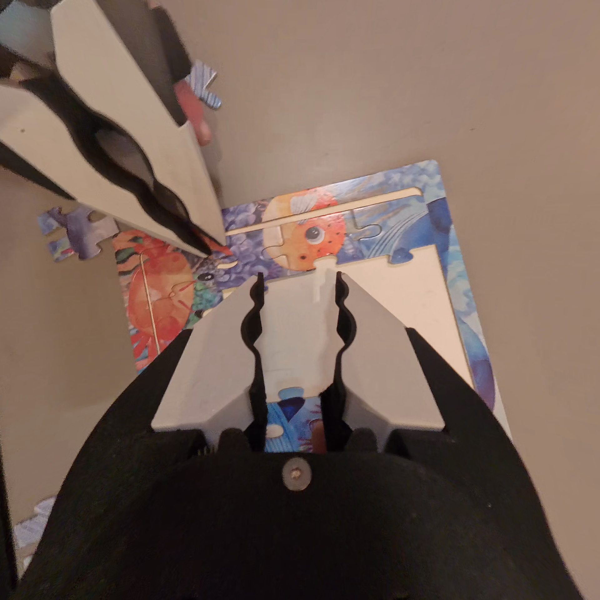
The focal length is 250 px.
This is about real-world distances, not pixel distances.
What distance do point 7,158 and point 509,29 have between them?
29.5 centimetres

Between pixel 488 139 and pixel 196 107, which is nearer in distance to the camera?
pixel 196 107

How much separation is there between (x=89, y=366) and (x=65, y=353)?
0.02m

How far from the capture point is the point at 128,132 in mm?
104

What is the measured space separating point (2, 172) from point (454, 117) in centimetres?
30.6

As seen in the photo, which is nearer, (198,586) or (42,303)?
(198,586)

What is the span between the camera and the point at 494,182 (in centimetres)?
16.3

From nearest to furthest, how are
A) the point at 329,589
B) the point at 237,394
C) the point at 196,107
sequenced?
the point at 329,589, the point at 237,394, the point at 196,107

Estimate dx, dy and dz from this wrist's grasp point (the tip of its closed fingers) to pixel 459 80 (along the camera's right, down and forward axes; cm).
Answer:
(10.6, -13.1, 1.5)

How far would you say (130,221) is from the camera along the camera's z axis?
0.423 ft

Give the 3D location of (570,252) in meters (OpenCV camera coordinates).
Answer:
(0.171, -0.030, 0.159)

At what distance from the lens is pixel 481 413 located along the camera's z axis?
65 millimetres

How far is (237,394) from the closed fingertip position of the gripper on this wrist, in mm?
95

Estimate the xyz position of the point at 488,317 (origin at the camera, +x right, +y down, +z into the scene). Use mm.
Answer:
(118, 11, 158)

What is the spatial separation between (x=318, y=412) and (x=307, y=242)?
10.8cm

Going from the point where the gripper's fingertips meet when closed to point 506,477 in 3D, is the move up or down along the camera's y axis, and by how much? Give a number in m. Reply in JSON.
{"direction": "down", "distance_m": 0.052}

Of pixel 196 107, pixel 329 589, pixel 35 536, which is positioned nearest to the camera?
pixel 329 589

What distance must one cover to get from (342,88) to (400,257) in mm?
121

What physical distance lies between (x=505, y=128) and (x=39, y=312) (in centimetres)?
32.8

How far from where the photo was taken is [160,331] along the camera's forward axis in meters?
0.16

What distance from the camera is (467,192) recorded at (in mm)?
163

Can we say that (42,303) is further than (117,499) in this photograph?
Yes

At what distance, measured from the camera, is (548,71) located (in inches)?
6.53

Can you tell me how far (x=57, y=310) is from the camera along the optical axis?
0.541 feet

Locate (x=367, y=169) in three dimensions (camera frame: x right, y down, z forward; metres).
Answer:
(0.044, -0.086, 0.166)

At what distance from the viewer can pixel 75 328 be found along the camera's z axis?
0.538ft

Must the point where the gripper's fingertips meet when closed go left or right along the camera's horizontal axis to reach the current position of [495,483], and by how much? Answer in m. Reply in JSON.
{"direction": "right", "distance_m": 0.040}
